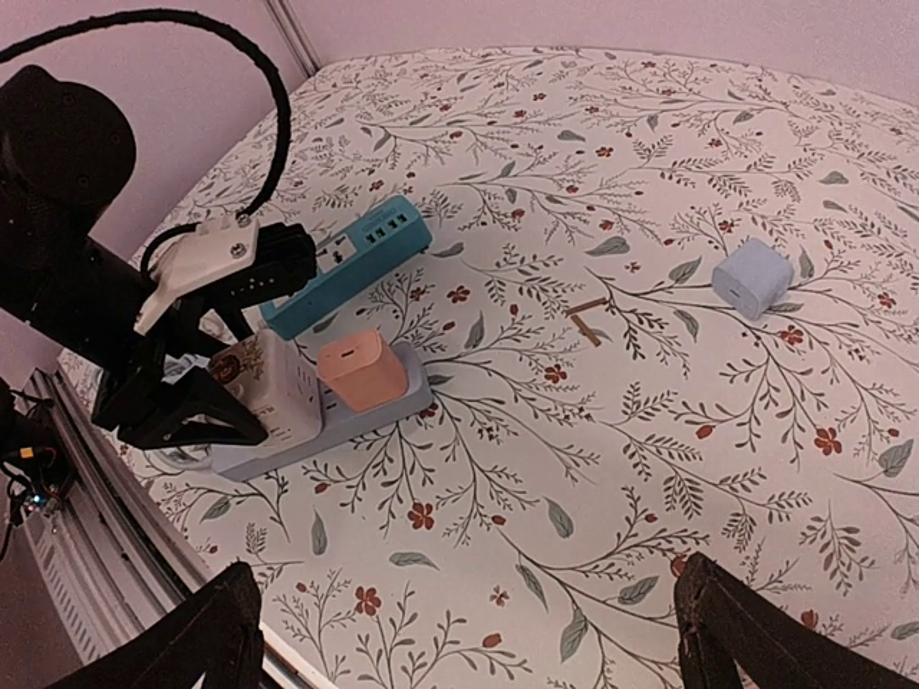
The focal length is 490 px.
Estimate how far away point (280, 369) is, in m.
0.28
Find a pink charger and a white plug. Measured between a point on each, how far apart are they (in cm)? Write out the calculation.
Pink charger: pixel (361, 369), depth ≈ 27.3 cm
White plug: pixel (270, 385), depth ≈ 26.5 cm
Offset in the image plane ≈ 5.3 cm
Depth offset = 27.3 - 26.5 = 0.8 cm
Straight-line distance = √(offset in the image plane² + depth offset²) = √(5.3² + 0.8²) = 5.4 cm
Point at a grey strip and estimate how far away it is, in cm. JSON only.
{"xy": [417, 385], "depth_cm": 30.4}
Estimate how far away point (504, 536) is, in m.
0.26
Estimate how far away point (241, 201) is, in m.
0.58
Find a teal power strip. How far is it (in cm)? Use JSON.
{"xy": [345, 266], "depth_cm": 38.9}
